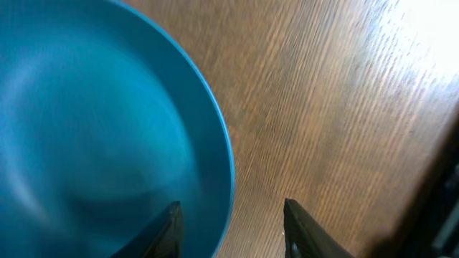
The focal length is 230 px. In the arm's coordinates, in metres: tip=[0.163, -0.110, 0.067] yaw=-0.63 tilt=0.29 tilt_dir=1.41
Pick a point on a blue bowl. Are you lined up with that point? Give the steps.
Blue bowl: at (115, 146)
Going straight down, the gripper lands at: (241, 157)
Offset right in the image ≈ -0.093 m
Offset up in the image ≈ 0.007 m
Image right, in the arm's axes = (cos(yaw), sin(yaw)) = (cos(-0.63), sin(-0.63)) = (0.808, -0.589)
Image up, in the arm's axes = (-sin(yaw), cos(yaw)) = (0.589, 0.808)
Move = offset right · image right + offset up · image up = -0.093 · (0.808, -0.589) + 0.007 · (0.589, 0.808) = (-0.071, 0.060) m
New position = tip + move = (0.163, -0.110) + (-0.071, 0.060) = (0.092, -0.050) m
Length of the move = √((-0.071)² + 0.060²) = 0.093 m
Lined up (within 0.02 m)? 0.093 ≥ 0.02, so no
